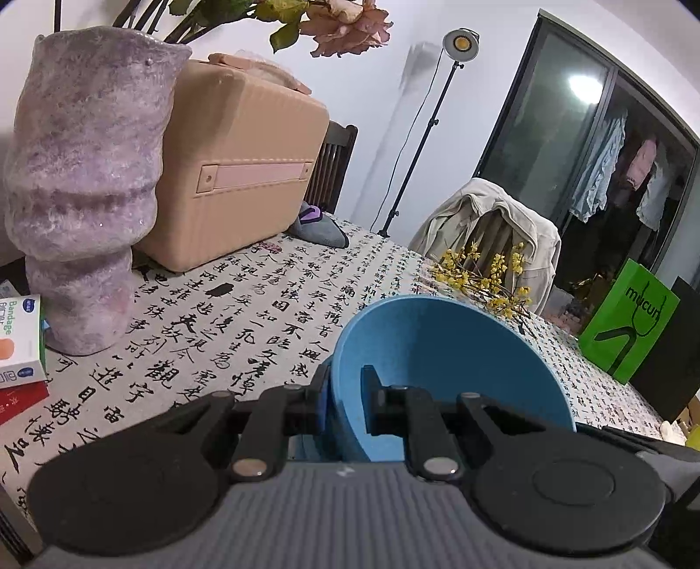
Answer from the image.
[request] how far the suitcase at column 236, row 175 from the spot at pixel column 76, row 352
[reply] 10.1 inches
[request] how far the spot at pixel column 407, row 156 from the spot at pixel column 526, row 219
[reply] 31.6 inches
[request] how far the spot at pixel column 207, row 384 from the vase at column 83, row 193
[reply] 7.0 inches
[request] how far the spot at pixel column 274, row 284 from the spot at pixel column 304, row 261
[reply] 4.0 inches
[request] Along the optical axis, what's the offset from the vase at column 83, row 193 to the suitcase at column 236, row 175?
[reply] 8.1 inches
